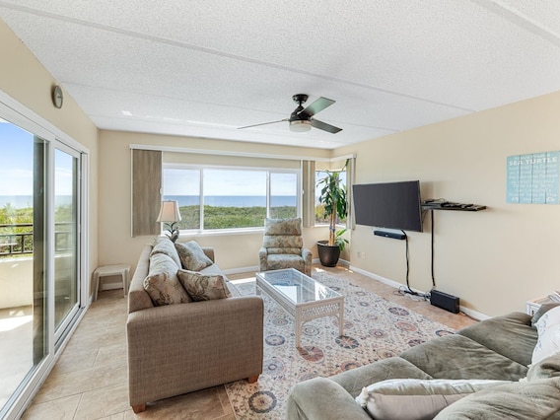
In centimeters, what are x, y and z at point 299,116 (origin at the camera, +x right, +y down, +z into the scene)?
(18, -92, 253)

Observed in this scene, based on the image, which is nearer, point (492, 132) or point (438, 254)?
point (492, 132)

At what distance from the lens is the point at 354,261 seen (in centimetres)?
509

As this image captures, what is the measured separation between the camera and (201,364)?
5.86 feet

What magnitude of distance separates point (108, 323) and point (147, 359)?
163cm

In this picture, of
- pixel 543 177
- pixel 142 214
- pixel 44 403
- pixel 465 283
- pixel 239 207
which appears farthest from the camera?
pixel 239 207

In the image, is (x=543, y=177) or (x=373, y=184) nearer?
(x=543, y=177)

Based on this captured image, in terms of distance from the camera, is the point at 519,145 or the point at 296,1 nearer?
the point at 296,1

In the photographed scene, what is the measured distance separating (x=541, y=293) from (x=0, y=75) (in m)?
4.70

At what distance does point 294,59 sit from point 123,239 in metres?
3.66

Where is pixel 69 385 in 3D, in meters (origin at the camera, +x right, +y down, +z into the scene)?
(-1.61, 1.34, 1.87)

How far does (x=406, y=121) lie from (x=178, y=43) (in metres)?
3.04

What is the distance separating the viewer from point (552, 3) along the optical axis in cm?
141

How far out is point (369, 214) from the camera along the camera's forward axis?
4480mm

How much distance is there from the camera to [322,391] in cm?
108

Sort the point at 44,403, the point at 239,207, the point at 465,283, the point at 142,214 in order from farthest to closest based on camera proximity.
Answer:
the point at 239,207
the point at 142,214
the point at 465,283
the point at 44,403

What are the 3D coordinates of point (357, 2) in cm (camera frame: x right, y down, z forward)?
(40, -109, 137)

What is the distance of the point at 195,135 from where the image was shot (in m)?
4.24

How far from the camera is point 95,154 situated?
11.7ft

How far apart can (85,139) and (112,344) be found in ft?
7.98

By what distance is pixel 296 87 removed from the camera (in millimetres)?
2430

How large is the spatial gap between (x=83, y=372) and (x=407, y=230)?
161 inches

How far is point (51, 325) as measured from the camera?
6.74 feet
